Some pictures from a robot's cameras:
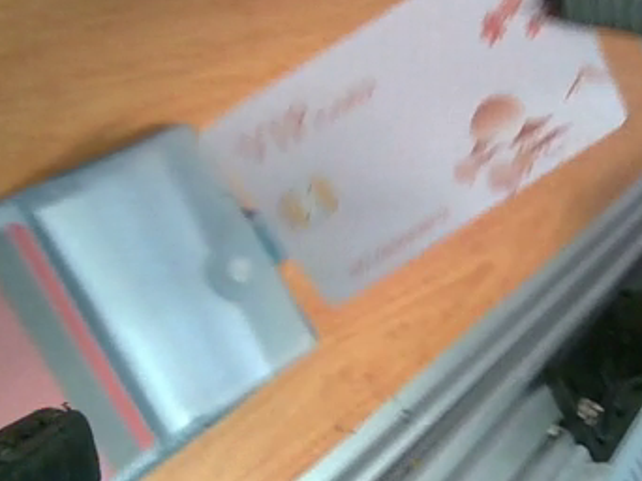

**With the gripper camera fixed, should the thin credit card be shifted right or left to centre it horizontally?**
left

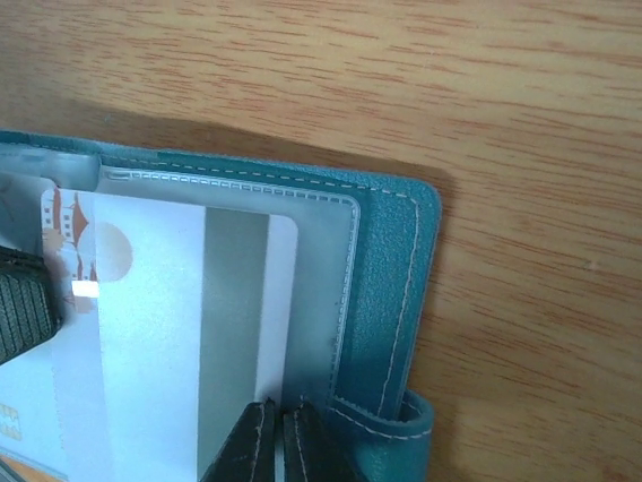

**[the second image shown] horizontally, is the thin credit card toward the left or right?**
left

